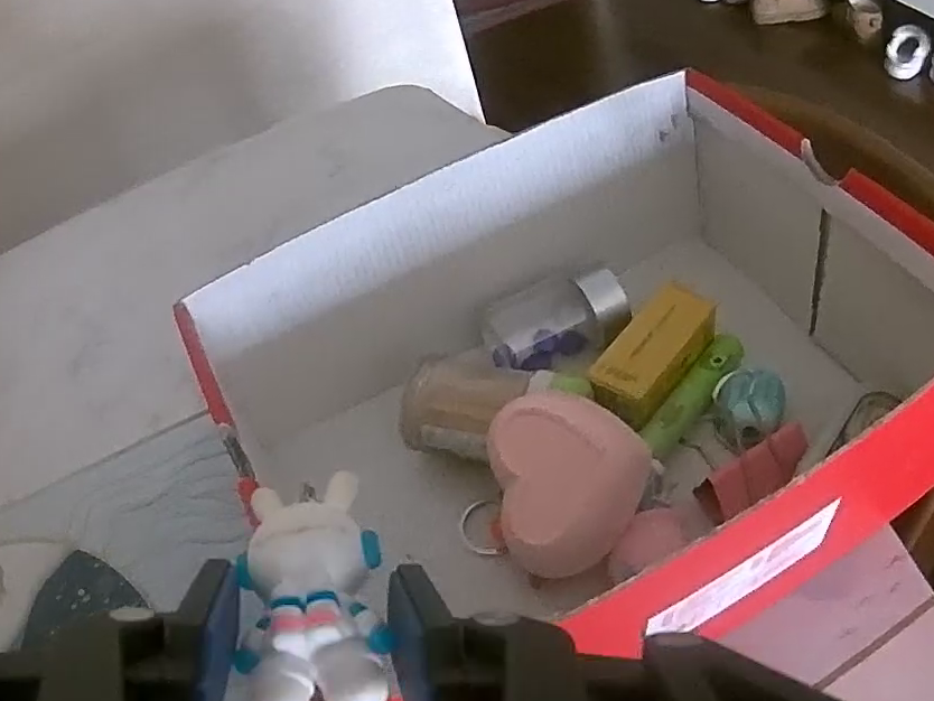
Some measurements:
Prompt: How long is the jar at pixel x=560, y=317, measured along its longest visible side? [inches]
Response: 2.8 inches.

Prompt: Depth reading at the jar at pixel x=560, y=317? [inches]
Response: 14.4 inches.

